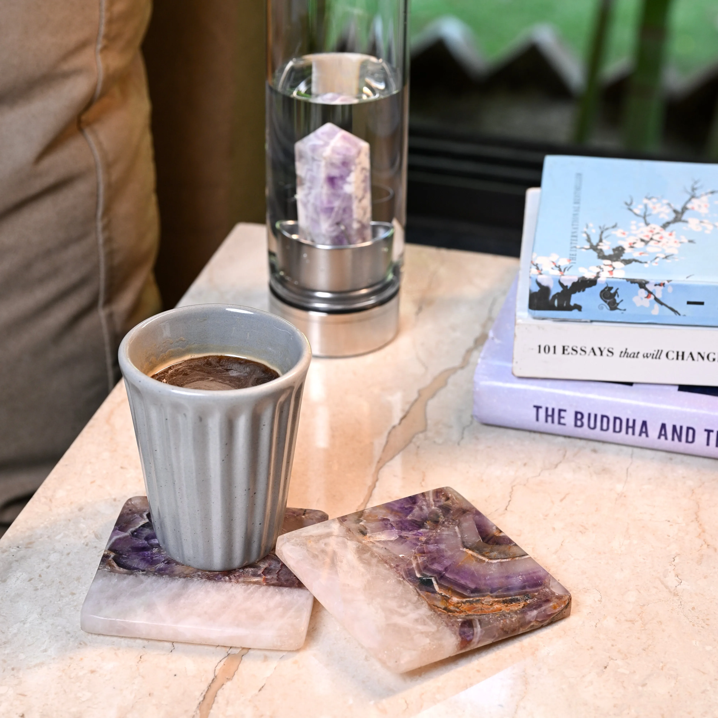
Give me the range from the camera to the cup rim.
54.4 cm
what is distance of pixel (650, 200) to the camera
76.8 cm
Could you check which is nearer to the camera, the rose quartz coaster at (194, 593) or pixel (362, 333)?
the rose quartz coaster at (194, 593)
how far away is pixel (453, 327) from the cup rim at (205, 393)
33.2 cm
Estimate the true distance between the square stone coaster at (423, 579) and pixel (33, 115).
38.8 cm
